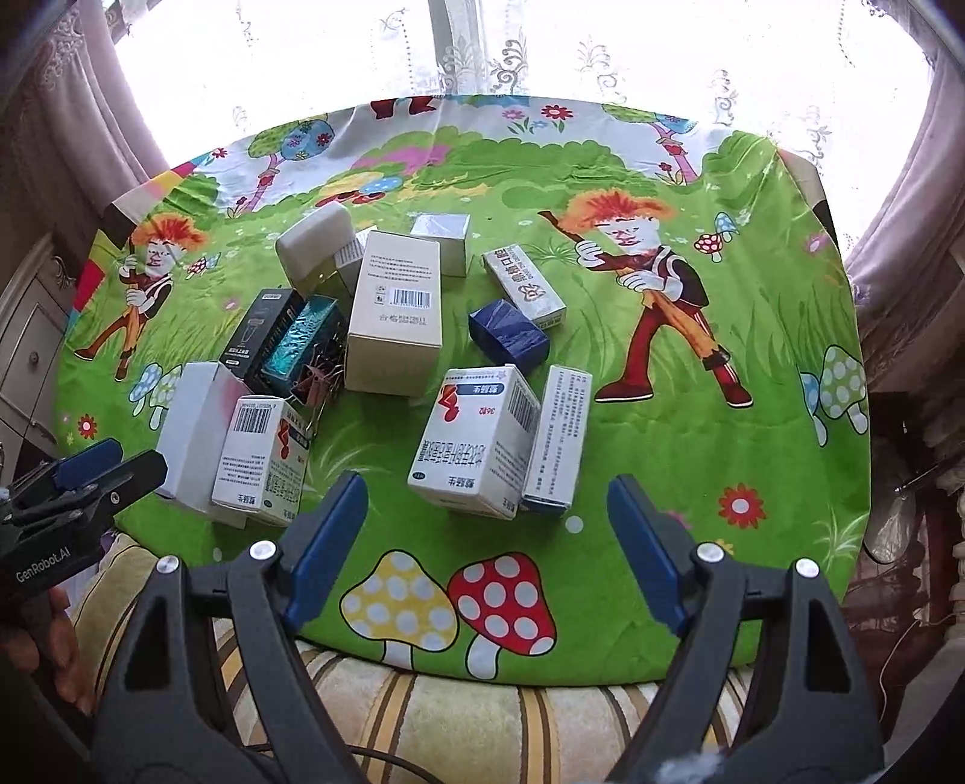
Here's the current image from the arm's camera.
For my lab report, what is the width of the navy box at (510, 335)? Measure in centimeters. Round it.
4cm.
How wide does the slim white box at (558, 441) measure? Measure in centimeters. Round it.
2cm.
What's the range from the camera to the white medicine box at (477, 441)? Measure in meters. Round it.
0.16m.
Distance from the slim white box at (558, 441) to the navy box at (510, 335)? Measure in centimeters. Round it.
8cm.
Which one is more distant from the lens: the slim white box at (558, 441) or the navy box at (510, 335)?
The navy box.
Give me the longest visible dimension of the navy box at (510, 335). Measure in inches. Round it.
2in.
